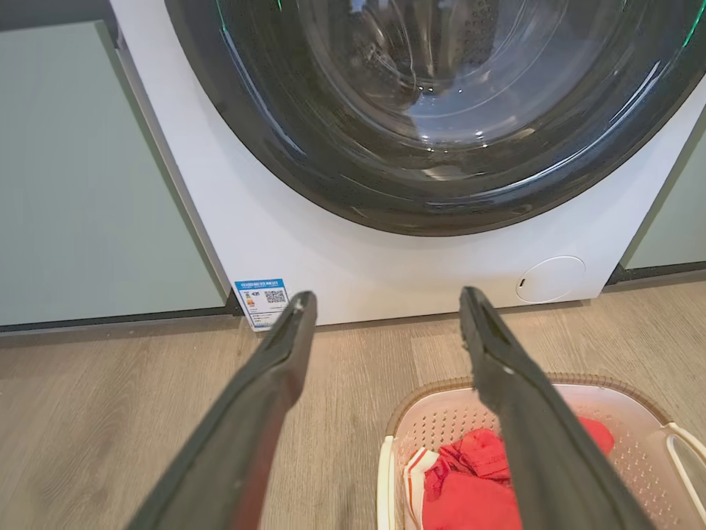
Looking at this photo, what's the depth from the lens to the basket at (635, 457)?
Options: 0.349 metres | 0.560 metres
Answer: 0.349 metres
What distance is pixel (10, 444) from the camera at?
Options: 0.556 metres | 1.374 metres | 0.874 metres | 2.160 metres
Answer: 0.556 metres
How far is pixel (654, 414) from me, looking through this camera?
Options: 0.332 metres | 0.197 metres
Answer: 0.332 metres
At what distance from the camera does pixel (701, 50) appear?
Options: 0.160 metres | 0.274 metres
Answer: 0.274 metres
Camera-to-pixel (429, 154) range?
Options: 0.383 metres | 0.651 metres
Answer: 0.383 metres
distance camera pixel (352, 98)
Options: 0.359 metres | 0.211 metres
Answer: 0.359 metres
